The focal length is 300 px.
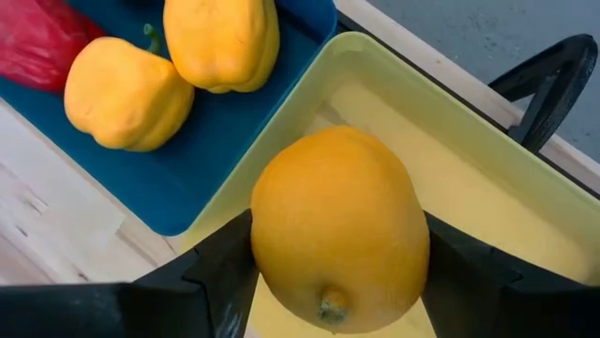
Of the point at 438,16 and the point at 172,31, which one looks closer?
the point at 172,31

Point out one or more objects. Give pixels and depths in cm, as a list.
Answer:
- orange-yellow fruit (338, 225): 6.8 cm

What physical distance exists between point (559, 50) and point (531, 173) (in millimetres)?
99

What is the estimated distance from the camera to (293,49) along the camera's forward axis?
255 mm

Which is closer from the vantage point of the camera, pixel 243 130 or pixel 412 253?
pixel 412 253

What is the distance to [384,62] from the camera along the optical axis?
0.192 meters

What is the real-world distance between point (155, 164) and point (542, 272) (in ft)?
0.908

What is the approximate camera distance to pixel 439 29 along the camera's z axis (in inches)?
40.04

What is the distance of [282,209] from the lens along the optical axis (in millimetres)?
74

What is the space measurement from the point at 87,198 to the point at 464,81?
0.344 meters

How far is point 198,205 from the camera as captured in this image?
0.852 feet

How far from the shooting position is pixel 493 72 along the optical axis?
992 mm

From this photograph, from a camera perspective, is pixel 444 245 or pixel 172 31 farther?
pixel 172 31

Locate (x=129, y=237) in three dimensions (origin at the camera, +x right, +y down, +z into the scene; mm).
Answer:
(-160, 59, 275)

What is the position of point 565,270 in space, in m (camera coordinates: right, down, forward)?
(0.195, 0.073, 0.225)

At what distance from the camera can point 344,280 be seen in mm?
69

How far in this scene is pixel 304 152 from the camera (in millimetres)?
81
